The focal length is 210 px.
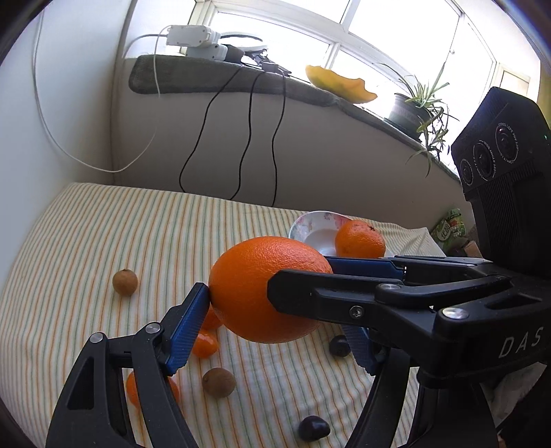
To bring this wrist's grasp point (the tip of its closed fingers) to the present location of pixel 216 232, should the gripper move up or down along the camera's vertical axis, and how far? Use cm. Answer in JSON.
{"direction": "up", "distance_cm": 3.0}

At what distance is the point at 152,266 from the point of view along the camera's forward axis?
0.191 metres

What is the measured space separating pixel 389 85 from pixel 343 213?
1048 mm

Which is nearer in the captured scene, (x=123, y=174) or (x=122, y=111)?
(x=122, y=111)

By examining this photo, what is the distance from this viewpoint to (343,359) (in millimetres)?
177

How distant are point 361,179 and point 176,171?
0.457 meters

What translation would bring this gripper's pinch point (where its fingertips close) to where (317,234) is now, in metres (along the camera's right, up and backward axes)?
(0.064, 0.028, -0.155)

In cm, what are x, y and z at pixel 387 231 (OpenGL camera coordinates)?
(23.7, -0.4, -38.6)

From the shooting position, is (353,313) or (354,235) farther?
(354,235)

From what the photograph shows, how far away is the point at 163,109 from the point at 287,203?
1.222 feet

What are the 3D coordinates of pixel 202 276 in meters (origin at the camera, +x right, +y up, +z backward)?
(-0.070, -0.048, -0.204)

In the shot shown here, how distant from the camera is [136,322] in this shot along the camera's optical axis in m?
0.145

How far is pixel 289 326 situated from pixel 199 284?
0.053 metres

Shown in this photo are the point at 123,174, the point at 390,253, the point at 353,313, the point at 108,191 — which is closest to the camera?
the point at 353,313

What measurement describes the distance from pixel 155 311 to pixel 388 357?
182 mm

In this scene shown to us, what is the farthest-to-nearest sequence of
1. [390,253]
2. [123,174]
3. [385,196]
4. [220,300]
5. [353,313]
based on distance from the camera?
1. [385,196]
2. [123,174]
3. [390,253]
4. [220,300]
5. [353,313]

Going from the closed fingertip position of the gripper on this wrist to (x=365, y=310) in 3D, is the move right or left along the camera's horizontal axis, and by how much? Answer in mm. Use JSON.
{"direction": "right", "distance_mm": 31}

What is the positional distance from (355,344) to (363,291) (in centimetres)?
3.2

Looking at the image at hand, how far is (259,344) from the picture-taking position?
171 mm

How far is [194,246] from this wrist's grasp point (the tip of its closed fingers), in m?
0.130

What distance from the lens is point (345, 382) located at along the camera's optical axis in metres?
0.156

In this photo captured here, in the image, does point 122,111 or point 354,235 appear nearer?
point 354,235

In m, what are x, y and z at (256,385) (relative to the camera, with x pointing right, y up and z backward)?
(-0.012, -0.129, -0.140)

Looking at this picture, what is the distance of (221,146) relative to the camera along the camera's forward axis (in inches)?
15.27

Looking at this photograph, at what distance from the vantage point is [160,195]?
0.265 metres

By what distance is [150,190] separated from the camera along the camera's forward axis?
266 millimetres

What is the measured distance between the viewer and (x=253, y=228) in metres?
0.279
